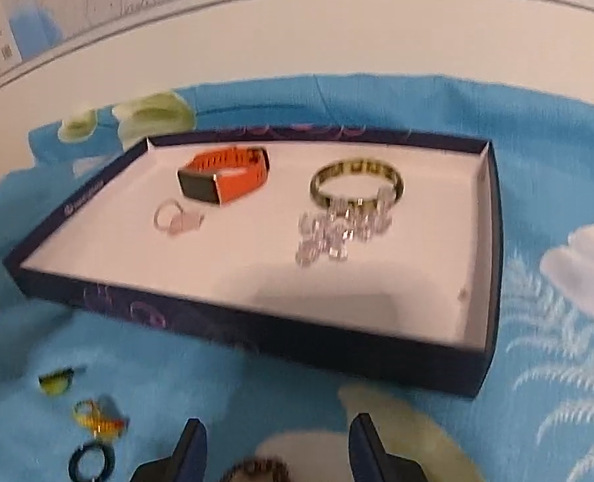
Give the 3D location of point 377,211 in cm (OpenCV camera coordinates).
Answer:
(5.0, -1.9, 24.9)

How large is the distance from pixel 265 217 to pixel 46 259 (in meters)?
0.165

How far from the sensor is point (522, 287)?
0.608 ft

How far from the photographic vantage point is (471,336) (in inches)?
6.36

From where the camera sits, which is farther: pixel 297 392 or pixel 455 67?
pixel 455 67

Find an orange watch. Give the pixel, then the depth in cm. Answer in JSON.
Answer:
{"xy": [228, 179], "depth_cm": 27.5}

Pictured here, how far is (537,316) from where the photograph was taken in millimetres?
169

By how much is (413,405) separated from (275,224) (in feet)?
0.477

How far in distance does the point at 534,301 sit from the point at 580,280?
0.038 meters

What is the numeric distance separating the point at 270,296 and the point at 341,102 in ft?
0.772

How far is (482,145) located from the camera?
0.258 metres

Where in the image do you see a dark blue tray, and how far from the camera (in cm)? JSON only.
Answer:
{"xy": [247, 328], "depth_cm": 16.4}

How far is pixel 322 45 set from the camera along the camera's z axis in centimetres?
36.6

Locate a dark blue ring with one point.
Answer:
(90, 465)

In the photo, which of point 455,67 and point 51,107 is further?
point 51,107

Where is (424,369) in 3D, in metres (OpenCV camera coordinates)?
(0.047, 0.046, 0.139)

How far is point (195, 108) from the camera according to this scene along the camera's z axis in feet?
1.401

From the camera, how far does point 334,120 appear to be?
37.8 cm

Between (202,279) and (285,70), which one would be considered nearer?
(202,279)

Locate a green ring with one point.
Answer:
(57, 382)

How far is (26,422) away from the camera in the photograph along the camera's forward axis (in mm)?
159
